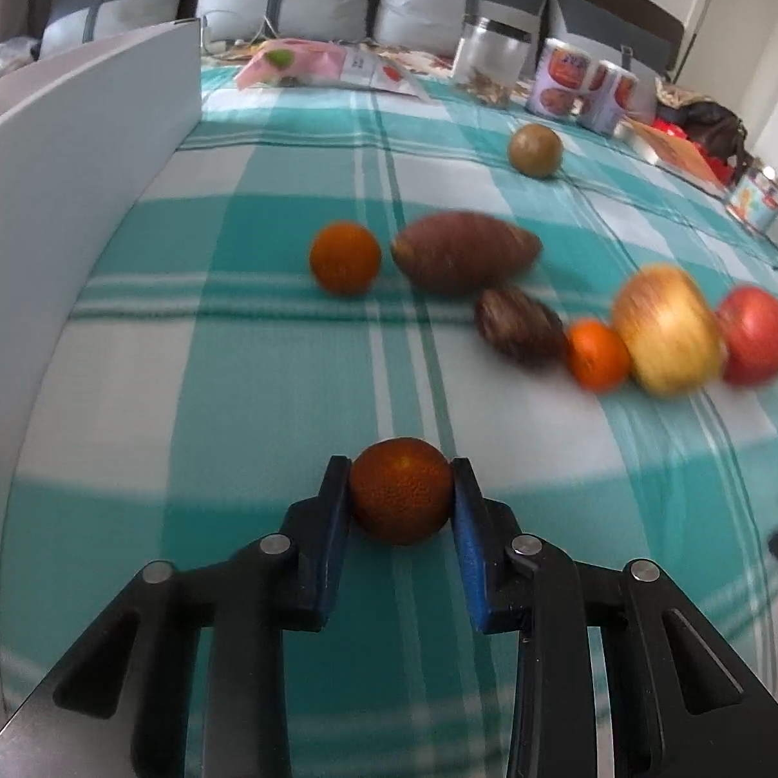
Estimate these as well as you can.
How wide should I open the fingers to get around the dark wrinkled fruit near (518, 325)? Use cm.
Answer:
4.6 centimetres.
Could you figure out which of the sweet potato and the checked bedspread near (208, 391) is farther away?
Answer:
The sweet potato.
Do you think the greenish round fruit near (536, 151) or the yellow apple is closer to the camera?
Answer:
The yellow apple.
